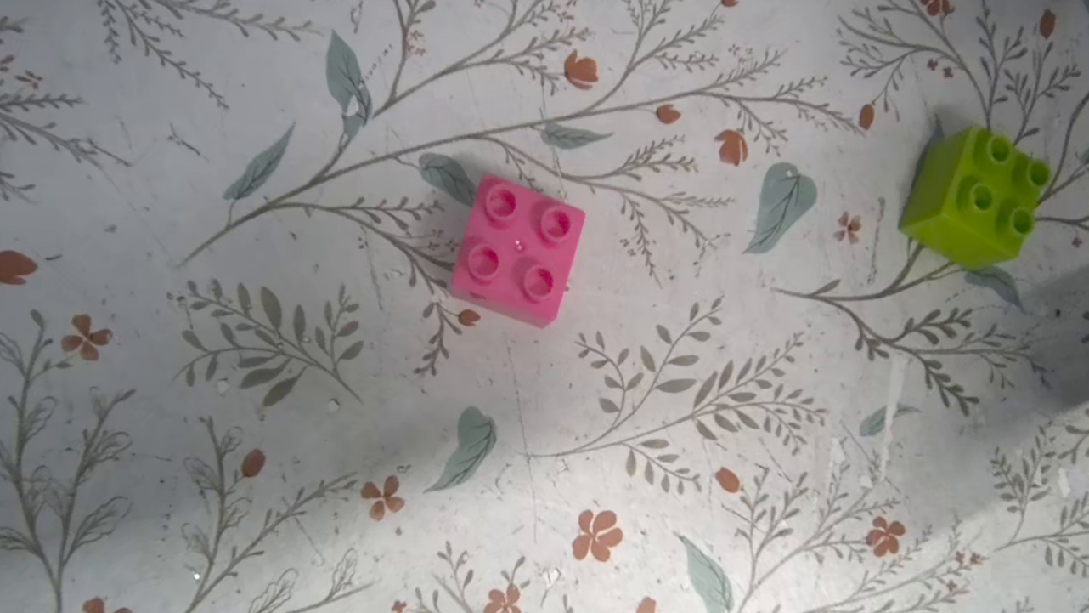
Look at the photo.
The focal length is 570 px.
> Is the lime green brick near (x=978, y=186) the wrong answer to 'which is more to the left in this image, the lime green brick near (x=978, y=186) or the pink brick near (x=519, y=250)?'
Yes.
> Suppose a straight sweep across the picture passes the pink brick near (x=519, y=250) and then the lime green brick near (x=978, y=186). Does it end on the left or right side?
Right.
